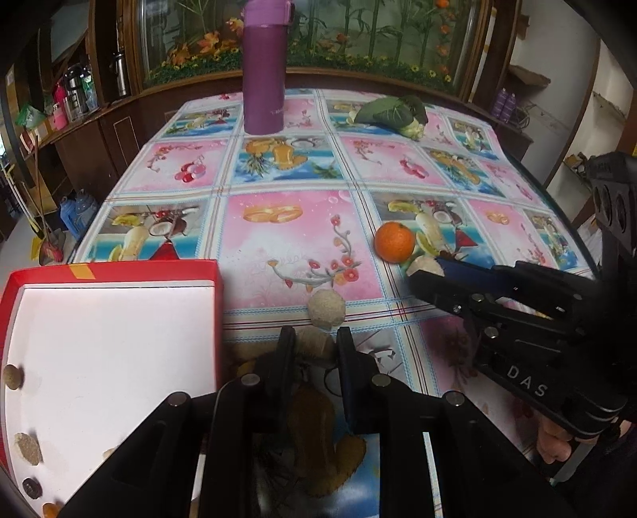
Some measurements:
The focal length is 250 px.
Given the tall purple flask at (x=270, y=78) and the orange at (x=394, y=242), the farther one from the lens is the tall purple flask.
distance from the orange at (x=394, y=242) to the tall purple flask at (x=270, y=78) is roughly 11 inches
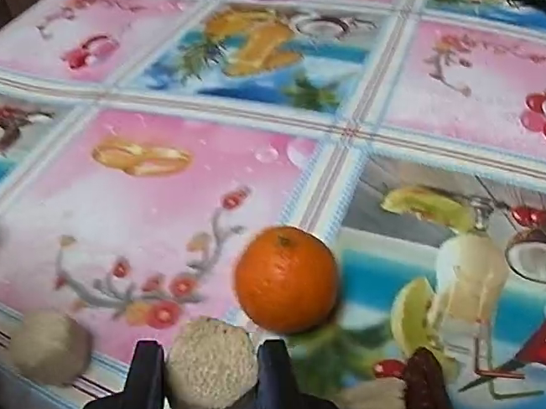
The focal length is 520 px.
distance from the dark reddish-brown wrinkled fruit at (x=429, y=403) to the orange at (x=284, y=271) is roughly 2 inches
